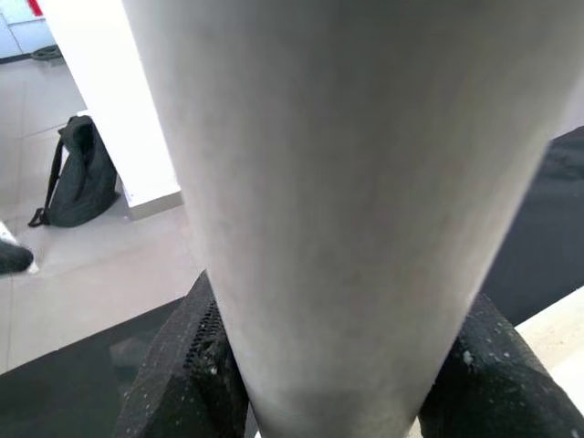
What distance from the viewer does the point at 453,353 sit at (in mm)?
61

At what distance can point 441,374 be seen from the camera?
0.063 m

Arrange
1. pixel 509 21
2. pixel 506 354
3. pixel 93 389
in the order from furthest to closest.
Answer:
pixel 93 389
pixel 506 354
pixel 509 21

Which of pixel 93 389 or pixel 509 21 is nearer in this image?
pixel 509 21

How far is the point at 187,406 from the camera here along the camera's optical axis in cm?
5.6

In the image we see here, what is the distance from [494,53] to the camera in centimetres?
3.3

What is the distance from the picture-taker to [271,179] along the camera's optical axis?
0.040m

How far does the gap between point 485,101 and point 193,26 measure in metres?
0.028

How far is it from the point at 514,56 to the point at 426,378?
4.9 cm

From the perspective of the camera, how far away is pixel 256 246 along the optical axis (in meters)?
0.047

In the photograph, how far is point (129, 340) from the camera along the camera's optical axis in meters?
0.235

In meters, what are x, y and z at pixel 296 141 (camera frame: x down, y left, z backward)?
(-0.007, 0.000, -0.038)

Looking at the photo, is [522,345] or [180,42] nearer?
[180,42]

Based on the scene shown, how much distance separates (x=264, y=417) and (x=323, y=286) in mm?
36

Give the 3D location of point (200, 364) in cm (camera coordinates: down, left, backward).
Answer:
(2.4, 1.5, -5.9)

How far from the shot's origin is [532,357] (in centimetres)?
6.1

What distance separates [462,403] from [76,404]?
22.1cm

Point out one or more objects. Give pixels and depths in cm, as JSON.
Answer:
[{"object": "leg", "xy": [346, 182], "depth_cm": 3.9}]
